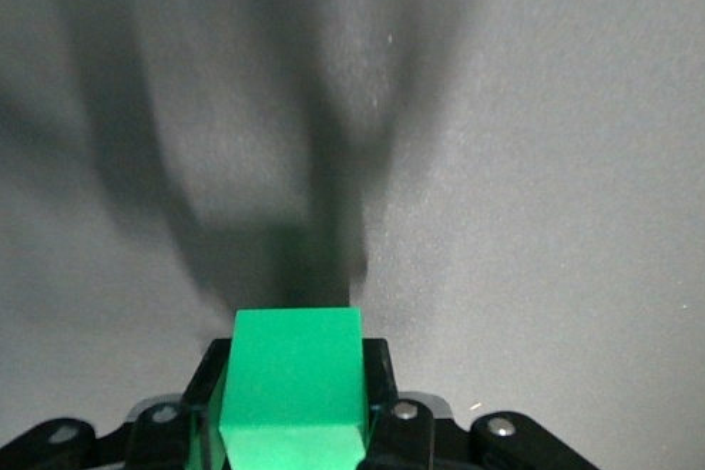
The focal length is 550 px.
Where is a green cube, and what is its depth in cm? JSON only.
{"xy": [294, 418], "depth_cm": 12.6}
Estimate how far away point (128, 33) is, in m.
0.12
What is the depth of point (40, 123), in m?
0.13
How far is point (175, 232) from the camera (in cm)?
15.2
